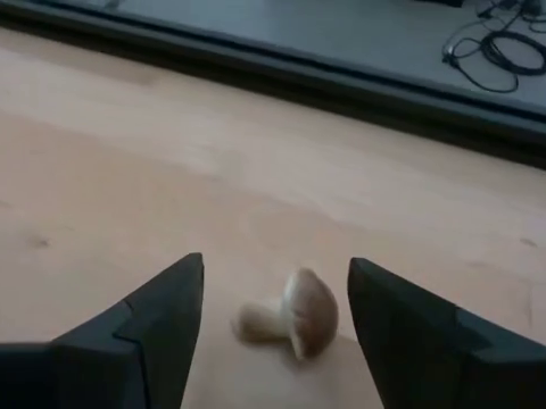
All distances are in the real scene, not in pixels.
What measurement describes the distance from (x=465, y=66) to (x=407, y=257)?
1.83 m

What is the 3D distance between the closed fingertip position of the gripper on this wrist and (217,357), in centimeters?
4.6

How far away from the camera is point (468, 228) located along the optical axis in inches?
6.45

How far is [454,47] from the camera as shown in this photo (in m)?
1.77

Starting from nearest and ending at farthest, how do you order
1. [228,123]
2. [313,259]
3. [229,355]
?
[229,355], [313,259], [228,123]

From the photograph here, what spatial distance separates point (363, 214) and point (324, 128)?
0.06 meters

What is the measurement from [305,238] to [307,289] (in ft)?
0.09

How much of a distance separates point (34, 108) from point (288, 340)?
0.618ft

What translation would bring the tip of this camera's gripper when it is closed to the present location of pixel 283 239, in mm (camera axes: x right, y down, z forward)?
(2, -5, 48)

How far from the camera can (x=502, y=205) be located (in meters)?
0.17

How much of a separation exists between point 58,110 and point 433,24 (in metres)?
2.09

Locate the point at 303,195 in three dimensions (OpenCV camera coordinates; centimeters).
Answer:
(1.3, -0.4, 17.1)

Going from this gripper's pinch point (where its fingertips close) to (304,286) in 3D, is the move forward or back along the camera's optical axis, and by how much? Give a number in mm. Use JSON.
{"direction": "forward", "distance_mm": 27}

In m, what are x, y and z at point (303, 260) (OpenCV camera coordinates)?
(0.012, 0.023, 0.152)

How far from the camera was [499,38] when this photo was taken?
1819 millimetres

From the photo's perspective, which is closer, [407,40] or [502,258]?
[502,258]

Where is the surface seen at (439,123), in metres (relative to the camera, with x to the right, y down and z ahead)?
(0.083, -0.041, 0.191)

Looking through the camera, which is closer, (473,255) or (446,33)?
(473,255)

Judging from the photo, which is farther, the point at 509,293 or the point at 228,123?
the point at 228,123

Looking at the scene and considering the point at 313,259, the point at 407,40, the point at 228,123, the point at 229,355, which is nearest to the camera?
the point at 229,355

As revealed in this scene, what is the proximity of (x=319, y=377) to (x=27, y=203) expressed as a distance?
0.15 metres

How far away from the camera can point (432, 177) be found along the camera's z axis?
17.9cm

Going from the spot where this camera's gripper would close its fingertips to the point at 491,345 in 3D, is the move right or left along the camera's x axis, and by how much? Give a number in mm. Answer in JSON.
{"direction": "right", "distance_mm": 33}

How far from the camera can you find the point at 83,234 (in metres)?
0.15

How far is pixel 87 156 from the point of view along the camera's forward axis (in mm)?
181

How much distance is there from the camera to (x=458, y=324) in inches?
2.72

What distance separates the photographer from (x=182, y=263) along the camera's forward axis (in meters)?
0.10
